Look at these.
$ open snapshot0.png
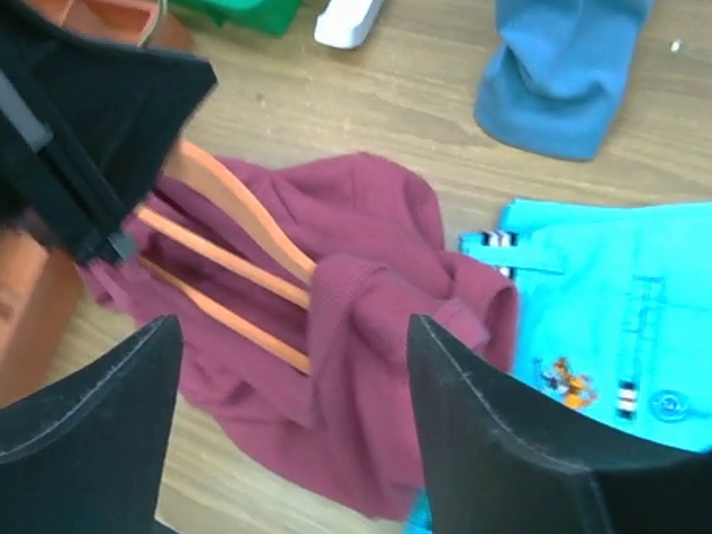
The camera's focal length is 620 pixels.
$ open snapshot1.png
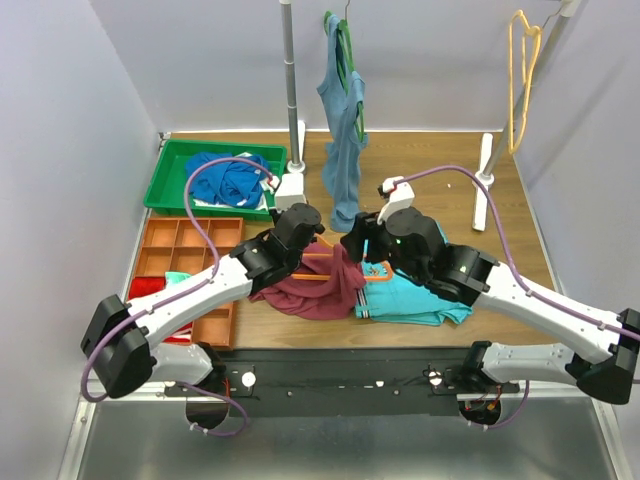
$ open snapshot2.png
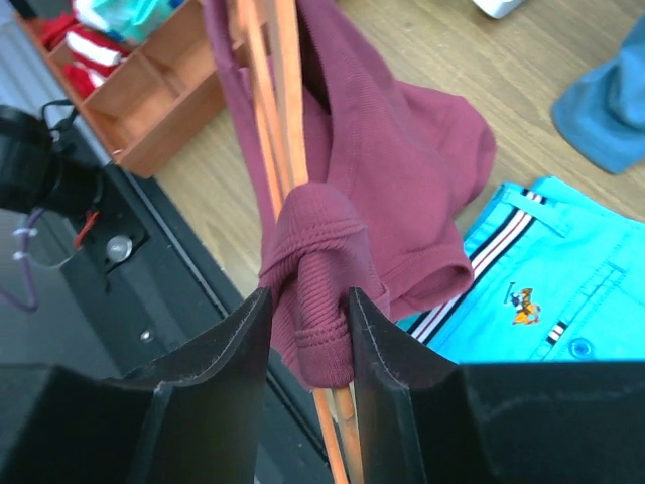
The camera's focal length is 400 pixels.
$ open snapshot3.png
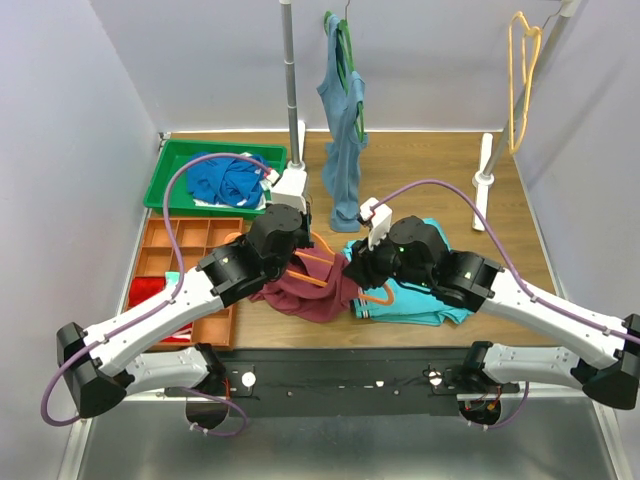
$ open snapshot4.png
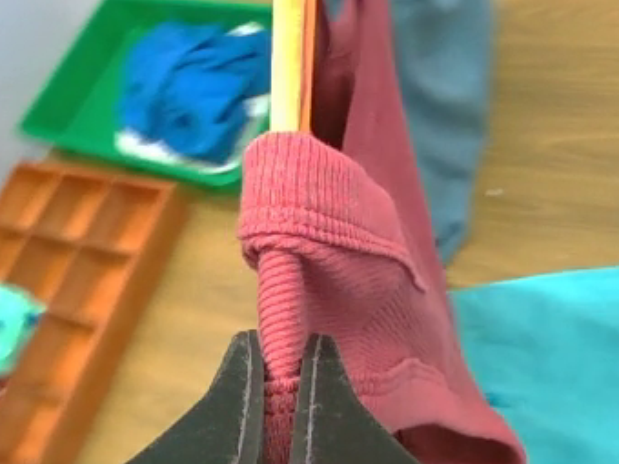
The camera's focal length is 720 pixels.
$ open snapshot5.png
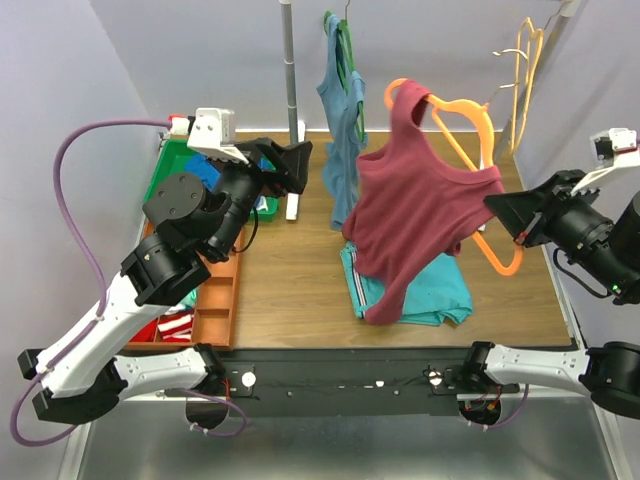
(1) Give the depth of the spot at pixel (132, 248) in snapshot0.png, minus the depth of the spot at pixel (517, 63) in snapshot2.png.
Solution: -176 mm
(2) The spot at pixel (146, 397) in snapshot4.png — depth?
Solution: around 741 mm
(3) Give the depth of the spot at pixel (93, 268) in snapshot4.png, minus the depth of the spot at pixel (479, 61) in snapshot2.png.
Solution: 451 mm
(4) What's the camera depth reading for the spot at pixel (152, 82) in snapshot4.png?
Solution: around 883 mm
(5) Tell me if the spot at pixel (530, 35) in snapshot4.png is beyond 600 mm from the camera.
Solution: yes
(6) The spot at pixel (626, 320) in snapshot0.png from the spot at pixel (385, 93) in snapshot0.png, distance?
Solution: around 218 mm
